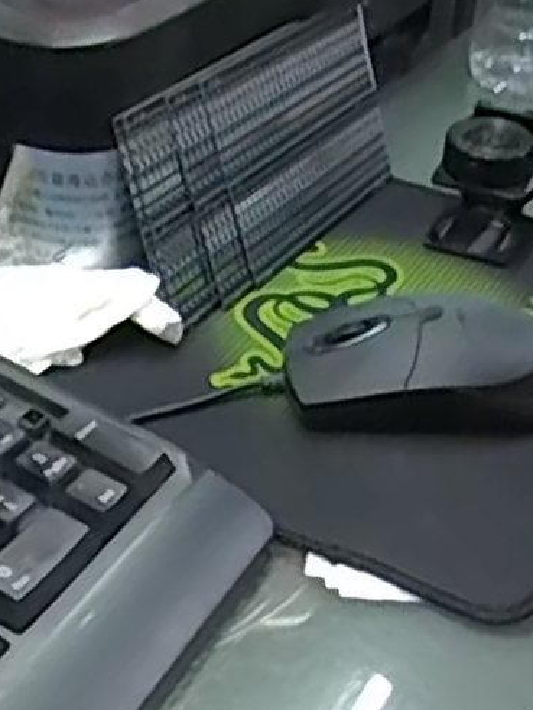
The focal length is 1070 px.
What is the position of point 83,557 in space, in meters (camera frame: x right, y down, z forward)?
(-0.052, 0.057, 0.301)

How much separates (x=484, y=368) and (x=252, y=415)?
0.085m

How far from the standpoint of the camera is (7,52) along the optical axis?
0.372 m

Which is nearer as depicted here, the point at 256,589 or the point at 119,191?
the point at 256,589

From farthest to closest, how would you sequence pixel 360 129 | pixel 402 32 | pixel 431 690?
pixel 402 32 → pixel 360 129 → pixel 431 690

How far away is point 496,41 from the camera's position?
0.666 metres

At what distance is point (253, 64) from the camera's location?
1.478 feet

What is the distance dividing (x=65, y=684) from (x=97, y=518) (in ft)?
0.161

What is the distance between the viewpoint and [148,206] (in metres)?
0.406

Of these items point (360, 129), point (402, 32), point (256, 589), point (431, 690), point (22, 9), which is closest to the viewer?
point (431, 690)

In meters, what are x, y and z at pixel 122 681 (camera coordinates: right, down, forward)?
(-0.039, 0.088, 0.288)

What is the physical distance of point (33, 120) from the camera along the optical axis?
0.385 metres

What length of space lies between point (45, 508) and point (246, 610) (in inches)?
2.67

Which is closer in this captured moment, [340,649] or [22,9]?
[340,649]

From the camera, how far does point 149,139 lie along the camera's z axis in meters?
0.402

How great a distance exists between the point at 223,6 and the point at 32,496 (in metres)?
0.214

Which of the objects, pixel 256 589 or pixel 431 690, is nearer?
pixel 431 690

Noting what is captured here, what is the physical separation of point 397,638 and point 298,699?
0.036 meters

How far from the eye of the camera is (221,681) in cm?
30.2

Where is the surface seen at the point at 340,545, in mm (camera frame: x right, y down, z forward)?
(23, 60, 336)

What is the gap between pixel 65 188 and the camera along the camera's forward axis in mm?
398

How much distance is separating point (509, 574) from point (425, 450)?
2.35 inches

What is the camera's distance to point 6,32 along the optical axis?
1.213 feet
